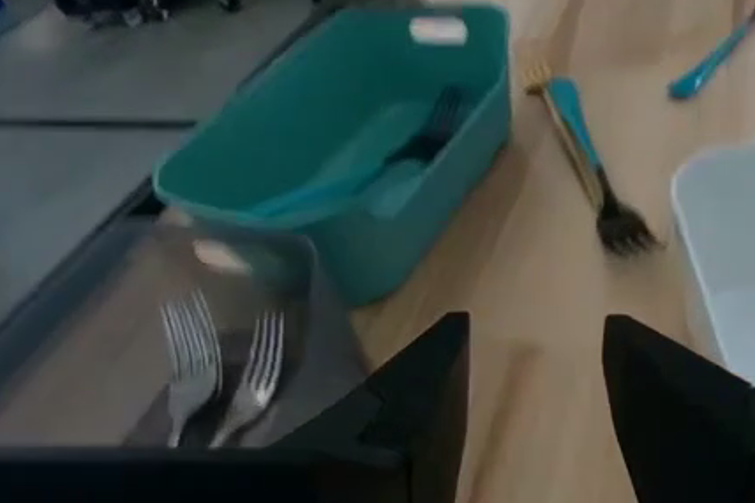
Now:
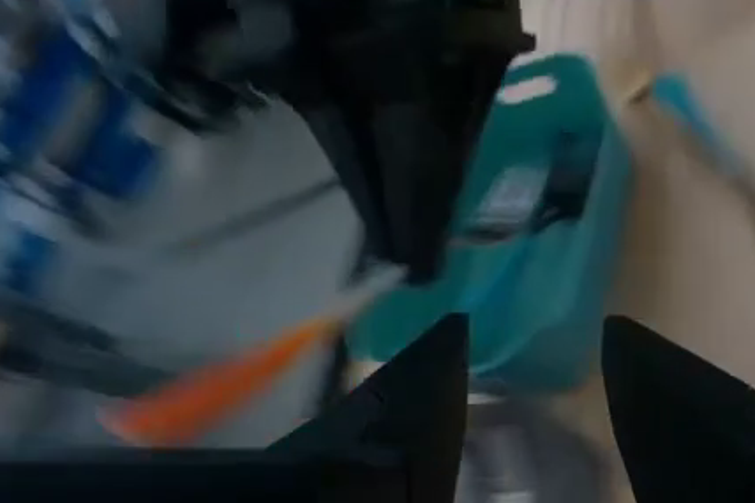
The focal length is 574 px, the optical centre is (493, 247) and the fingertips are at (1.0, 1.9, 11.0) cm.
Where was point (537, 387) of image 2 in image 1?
[337, 284]
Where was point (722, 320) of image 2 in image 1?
[538, 284]
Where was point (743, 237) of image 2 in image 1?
[583, 227]
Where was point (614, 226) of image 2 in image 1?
[469, 174]
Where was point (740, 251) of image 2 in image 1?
[576, 238]
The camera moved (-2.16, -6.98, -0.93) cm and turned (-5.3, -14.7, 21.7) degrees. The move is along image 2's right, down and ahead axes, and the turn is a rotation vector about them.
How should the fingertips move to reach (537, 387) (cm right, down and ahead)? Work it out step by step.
Same point in image 1: (337, 284)
Lens distortion: small
Without the rotation = (337, 284) rotated by (5.3, 14.7, -21.7) degrees = (499, 257)
Shift in y = 257 - 387 = -130 px
Pixels from centre = 257 - 247 = 10 px
Depth = (focal length × move down - pixels from centre × move ahead) / shift = (574 × (-6.98) - 10 × (-0.93)) / (-130) = (-4006.52 - (-9.3)) / (-130) = -3997.22 / (-130) = 30.7 cm
Right of the camera = (x - centre x) × depth / focal length = (537 - 493) × 30.7 / 574 = 2.4 cm
Down from the camera = (y - centre y) × depth / focal length = (387 - 247) × 30.7 / 574 = 7.5 cm
From the fingertips = (right, down, depth) - fingertips = (2.4, 7.5, 30.7) - (1.0, 1.9, 11.0) = (1.4, 5.6, 19.7) cm
Between the fingers? no
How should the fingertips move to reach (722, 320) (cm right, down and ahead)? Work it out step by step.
Same point in image 1: (538, 284)
Lens distortion: small
Without the rotation = (538, 284) rotated by (5.3, 14.7, -21.7) degrees = (690, 183)
Shift in y = 183 - 320 = -137 px
Pixels from centre = 183 - 247 = -64 px
Depth = (focal length × move down - pixels from centre × move ahead) / shift = (574 × (-6.98) - (-64) × (-0.93)) / (-137) = (-4006.52 - 59.52) / (-137) = -4066.04 / (-137) = 29.7 cm
Right of the camera = (x - centre x) × depth / focal length = (722 - 493) × 29.7 / 574 = 11.8 cm
Down from the camera = (y - centre y) × depth / focal length = (320 - 247) × 29.7 / 574 = 3.8 cm
From the fingertips = (right, down, depth) - fingertips = (11.8, 3.8, 29.7) - (1.0, 1.9, 11.0) = (10.8, 1.9, 18.7) cm
Between the fingers? no
